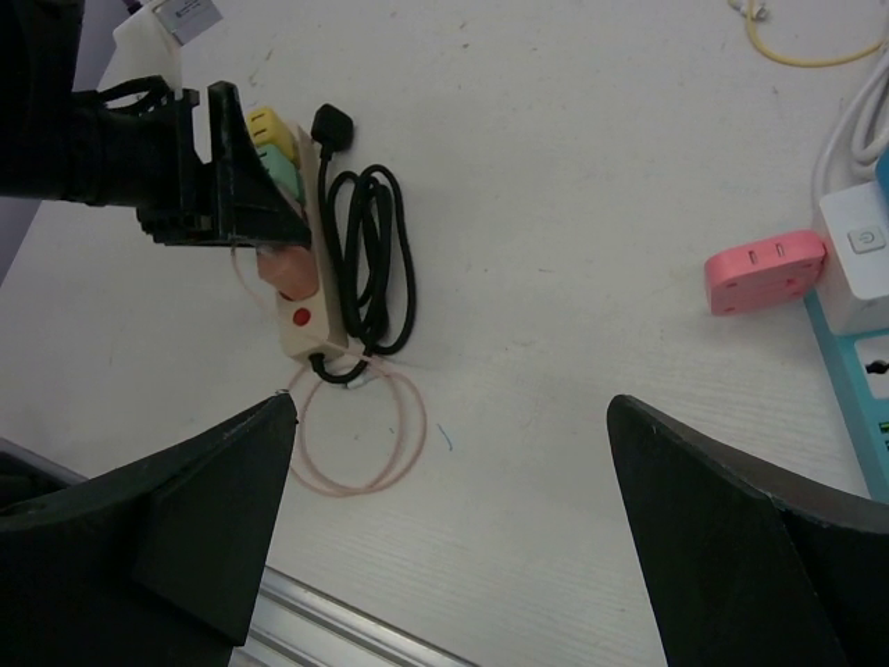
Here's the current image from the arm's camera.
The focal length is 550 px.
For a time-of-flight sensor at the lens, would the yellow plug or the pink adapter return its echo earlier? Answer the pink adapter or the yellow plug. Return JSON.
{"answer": "the pink adapter"}
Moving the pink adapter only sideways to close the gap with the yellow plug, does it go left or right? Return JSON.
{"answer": "left"}
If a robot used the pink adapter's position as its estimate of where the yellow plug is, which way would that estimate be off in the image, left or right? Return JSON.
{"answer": "right"}
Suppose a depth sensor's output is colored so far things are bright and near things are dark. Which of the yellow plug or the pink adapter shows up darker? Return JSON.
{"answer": "the pink adapter"}
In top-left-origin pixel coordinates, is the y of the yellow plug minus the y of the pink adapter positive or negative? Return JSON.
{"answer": "negative"}
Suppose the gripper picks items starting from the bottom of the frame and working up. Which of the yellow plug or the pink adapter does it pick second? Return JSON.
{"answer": "the yellow plug"}
